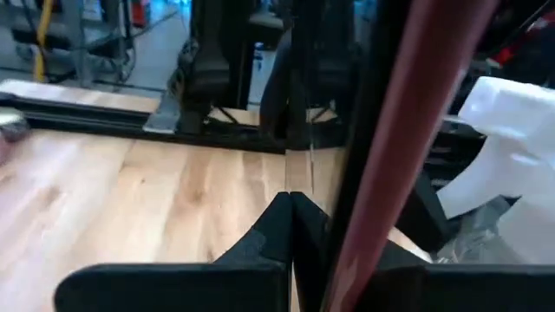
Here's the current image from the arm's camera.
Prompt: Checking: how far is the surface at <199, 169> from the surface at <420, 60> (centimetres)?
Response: Approx. 45.7 cm.

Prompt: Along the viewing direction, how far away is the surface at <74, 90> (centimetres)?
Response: Approx. 60.1 cm.

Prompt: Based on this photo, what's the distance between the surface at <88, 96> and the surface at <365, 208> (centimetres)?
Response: Approx. 69.7 cm.

